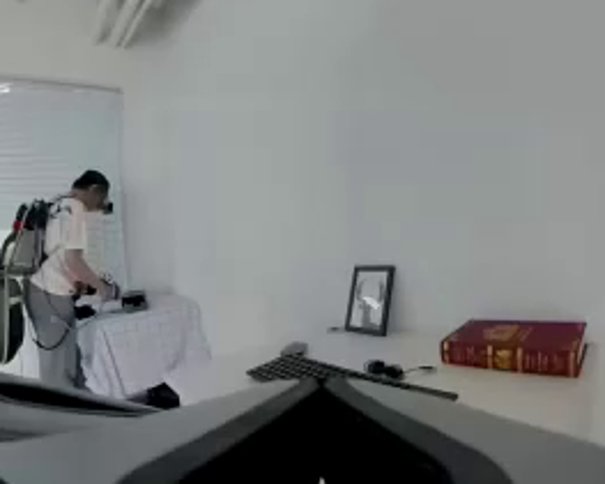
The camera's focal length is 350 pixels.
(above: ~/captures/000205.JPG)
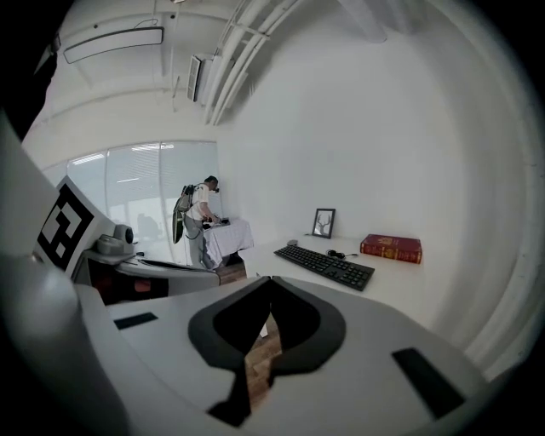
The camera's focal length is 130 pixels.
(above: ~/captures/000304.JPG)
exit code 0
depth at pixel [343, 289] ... 32.4 cm
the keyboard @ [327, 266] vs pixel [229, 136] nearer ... the keyboard @ [327, 266]
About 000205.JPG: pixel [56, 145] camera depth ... 223.1 cm
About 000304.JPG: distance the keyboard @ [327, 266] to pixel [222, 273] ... 178.8 cm
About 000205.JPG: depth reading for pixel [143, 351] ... 191.2 cm
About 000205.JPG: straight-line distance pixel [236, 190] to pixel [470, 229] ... 114.6 cm
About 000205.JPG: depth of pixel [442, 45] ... 78.2 cm
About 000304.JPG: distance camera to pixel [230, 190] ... 248.8 cm
